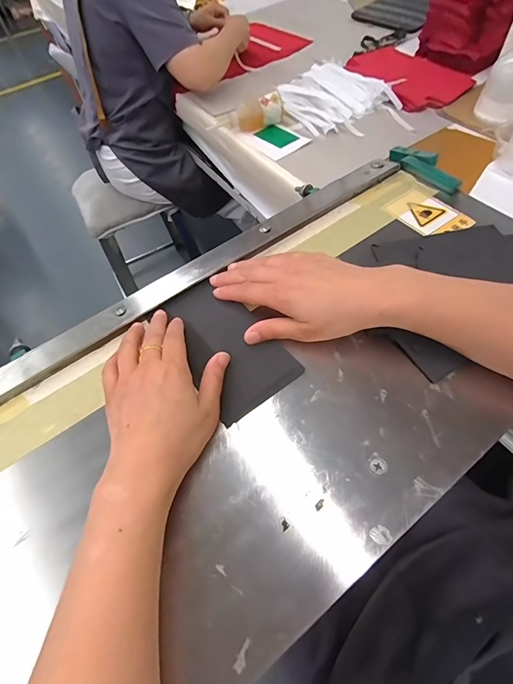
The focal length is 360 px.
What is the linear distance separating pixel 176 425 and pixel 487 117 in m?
0.874

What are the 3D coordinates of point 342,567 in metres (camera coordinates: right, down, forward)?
(0.058, 0.152, 0.241)

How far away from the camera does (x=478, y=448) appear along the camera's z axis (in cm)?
27.6

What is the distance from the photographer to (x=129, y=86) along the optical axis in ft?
2.787

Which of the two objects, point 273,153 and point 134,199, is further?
point 134,199

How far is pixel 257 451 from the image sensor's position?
28.4 cm

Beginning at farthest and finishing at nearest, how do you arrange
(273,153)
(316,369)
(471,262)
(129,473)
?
(273,153) → (471,262) → (316,369) → (129,473)

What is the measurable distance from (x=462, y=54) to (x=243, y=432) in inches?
40.50

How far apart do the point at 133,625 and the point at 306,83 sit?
100.8 cm

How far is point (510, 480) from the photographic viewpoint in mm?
790

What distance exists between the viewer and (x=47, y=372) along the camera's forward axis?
1.099 feet

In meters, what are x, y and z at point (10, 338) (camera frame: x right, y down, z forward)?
(-1.103, -0.017, 1.608)

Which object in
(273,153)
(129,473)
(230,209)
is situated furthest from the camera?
(230,209)

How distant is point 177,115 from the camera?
0.955 meters

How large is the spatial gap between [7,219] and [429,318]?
2276mm

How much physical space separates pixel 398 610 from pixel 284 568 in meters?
0.255

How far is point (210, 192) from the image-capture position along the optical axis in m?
1.126

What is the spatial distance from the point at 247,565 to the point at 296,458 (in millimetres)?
81

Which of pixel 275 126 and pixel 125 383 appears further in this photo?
pixel 275 126

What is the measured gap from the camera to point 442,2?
31.09 inches

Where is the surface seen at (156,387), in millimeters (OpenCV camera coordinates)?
(-74, 34, 266)

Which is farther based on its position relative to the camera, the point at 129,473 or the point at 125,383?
the point at 125,383

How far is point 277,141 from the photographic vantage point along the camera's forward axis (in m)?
0.770
